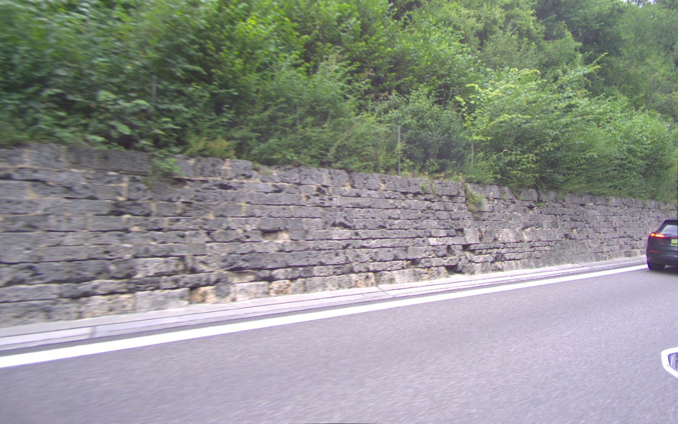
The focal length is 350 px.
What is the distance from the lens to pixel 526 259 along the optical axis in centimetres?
969

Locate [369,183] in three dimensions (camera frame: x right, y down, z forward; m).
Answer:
(0.59, -0.65, 7.43)

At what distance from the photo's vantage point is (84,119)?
5.08m

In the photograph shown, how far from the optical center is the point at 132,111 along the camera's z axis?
5499mm

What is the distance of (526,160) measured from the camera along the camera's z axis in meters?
10.6

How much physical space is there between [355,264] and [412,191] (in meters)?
2.45

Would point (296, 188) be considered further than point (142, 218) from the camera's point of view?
Yes

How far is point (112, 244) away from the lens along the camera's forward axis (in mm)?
4808

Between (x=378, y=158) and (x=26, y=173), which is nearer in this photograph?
(x=26, y=173)

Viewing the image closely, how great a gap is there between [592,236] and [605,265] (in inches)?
55.6

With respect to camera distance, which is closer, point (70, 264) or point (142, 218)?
point (70, 264)

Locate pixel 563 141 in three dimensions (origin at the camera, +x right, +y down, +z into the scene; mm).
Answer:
(6797, -2146, 10670)

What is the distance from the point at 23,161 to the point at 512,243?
10.2 metres

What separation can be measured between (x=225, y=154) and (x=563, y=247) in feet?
34.1

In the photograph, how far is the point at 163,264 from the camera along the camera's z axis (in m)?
5.06

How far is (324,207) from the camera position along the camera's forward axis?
22.0ft

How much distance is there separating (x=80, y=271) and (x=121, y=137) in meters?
2.25

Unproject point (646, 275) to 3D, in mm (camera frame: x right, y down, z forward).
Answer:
(7877, 1518, 8991)

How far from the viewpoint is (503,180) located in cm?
1021

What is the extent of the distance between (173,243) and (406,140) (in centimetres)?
629

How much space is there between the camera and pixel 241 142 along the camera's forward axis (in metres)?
6.55

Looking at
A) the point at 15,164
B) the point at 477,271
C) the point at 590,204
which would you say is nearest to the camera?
the point at 15,164

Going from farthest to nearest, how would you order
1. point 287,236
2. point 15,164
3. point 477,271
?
point 477,271 > point 287,236 > point 15,164
